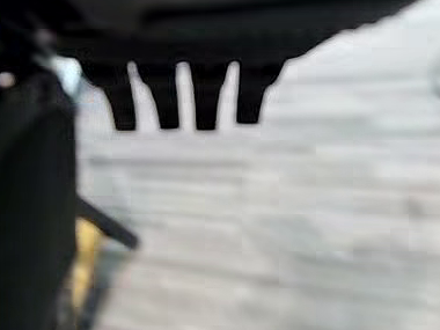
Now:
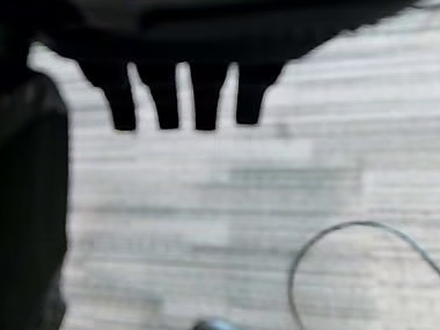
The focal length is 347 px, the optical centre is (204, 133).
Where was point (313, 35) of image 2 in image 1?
on the gripper
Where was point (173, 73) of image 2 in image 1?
on the gripper
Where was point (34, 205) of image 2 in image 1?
on the gripper
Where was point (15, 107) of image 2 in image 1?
on the gripper
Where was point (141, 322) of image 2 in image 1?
out of view
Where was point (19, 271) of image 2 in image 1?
on the gripper
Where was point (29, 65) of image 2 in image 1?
on the gripper
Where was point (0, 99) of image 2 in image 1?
on the gripper
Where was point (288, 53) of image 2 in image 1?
on the gripper
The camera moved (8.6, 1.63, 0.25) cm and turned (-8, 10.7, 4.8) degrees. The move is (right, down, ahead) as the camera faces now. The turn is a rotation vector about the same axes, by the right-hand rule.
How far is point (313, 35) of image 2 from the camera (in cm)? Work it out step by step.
Same point in image 1: it moves with the camera, so can't triangulate
Depth ≈ 6.3 cm
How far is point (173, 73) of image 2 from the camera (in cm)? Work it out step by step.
Same point in image 1: it moves with the camera, so can't triangulate
Depth ≈ 10.2 cm
